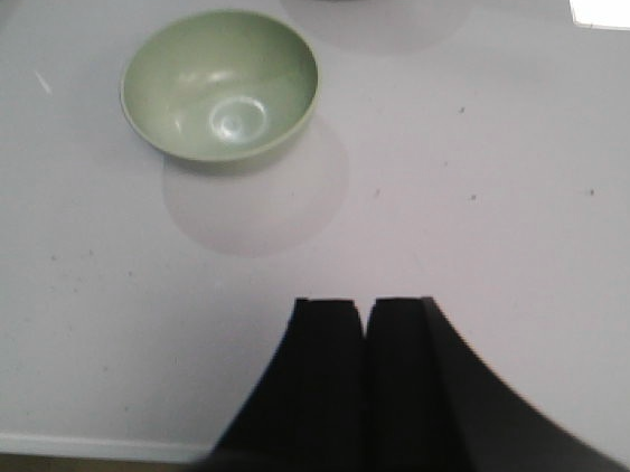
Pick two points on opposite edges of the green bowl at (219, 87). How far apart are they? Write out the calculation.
Actual span ≈ 13.3 cm
Opposite edges: (121, 85), (317, 85)
Apparent span = 317 − 121 = 196 px
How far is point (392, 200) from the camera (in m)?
0.400
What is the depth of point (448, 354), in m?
0.092
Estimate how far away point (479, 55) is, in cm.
46.9
